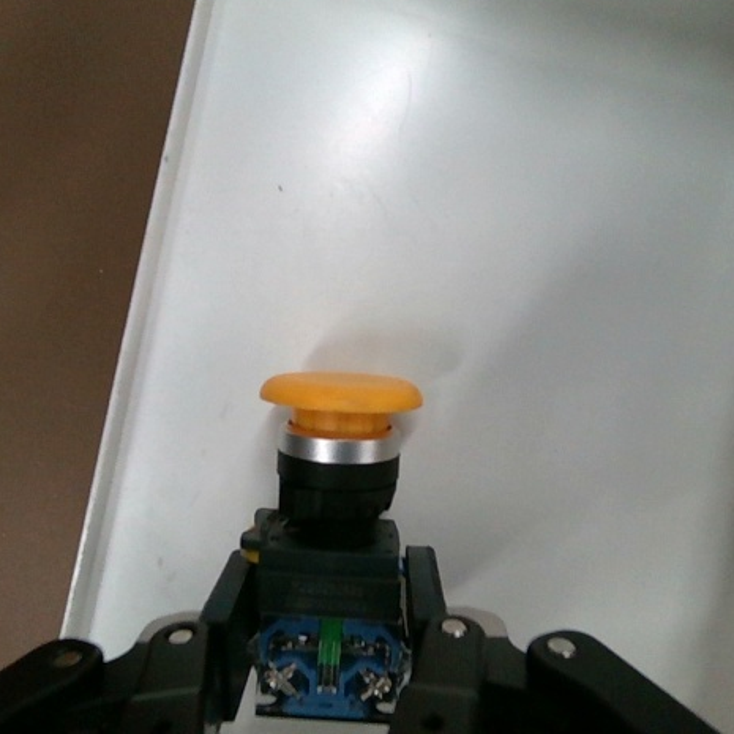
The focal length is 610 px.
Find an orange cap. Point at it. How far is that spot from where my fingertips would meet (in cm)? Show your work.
Where the fingertips would meet: at (331, 580), depth ≈ 16.4 cm
Orange cap: at (338, 403), depth ≈ 13.8 cm
Ahead = object depth − fingertip depth = 13.8 − 16.4 = -2.6 cm
Right of the fingertips ≈ 0.3 cm
Down from the fingertips ≈ -5.0 cm
Distance = √(ahead² + right² + down²) = √((-2.6)² + 0.3² + (-5.0)²) = 5.6 cm
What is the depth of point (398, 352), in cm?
17.0
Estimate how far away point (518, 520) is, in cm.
17.2
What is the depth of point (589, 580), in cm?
17.2
